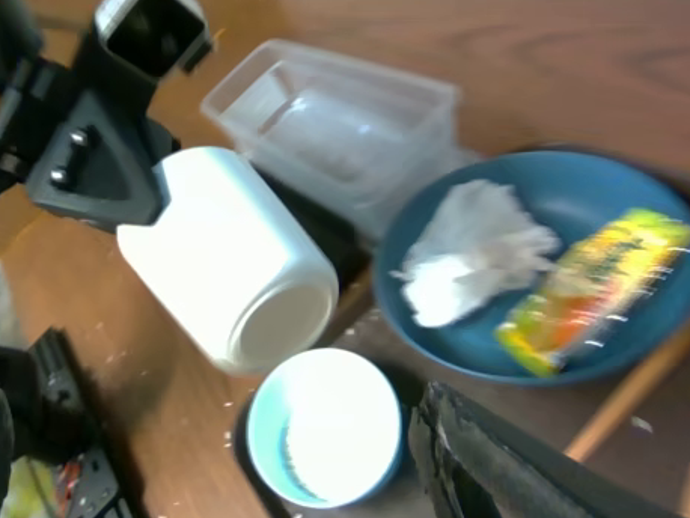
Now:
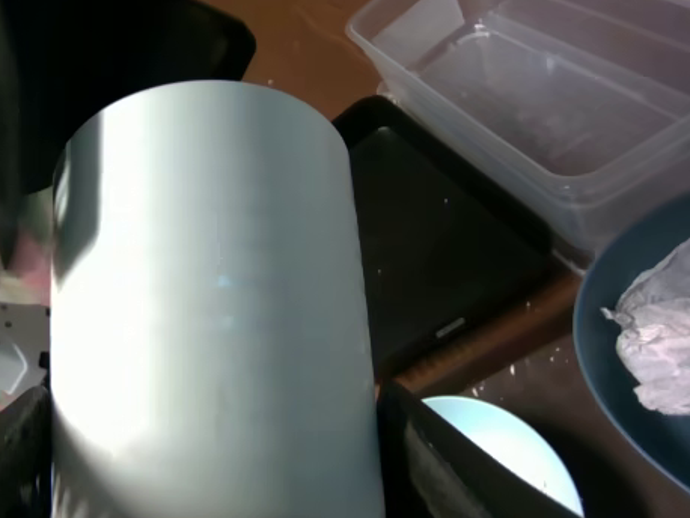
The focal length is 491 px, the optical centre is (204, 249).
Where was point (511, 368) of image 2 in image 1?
[350, 330]
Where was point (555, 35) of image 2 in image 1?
[344, 103]
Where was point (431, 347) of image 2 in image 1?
hidden
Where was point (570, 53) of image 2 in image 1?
[356, 114]
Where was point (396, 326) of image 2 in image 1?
hidden
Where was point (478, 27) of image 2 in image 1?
[296, 103]
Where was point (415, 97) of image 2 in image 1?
[261, 153]
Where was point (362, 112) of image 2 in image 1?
hidden
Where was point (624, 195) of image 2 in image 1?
[389, 193]
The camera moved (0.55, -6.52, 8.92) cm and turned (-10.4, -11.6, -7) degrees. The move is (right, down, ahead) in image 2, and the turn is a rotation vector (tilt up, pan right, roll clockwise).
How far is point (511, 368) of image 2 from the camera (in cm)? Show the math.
Same point in image 1: (350, 330)
Lens distortion: small
Corrected for the turn = (350, 330) rotated by (10.4, 11.6, 7) degrees = (456, 268)
Shift in y = 268 − 368 = -100 px
Pixels from centre = 268 − 249 = 19 px
Depth = (focal length × move down − pixels from centre × move ahead) / shift = (491 × (-6.52) − 19 × 8.92) / (-100) = (-3201.32 − 169.48) / (-100) = -3370.8 / (-100) = 33.7 cm
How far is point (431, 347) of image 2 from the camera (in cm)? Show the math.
Same point in image 1: hidden, so can't triangulate
Estimated depth ≈ 36.1 cm
